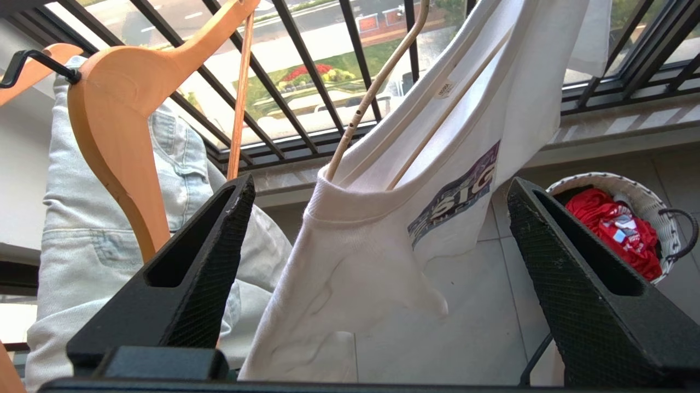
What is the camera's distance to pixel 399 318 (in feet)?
4.017

